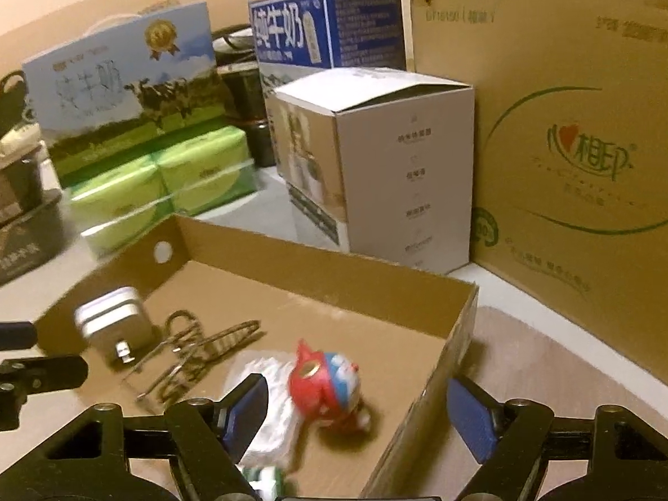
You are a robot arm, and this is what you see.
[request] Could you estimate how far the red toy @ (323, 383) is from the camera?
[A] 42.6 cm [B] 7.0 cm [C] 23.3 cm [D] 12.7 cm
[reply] [C]
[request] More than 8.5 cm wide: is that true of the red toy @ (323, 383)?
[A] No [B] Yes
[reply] [A]
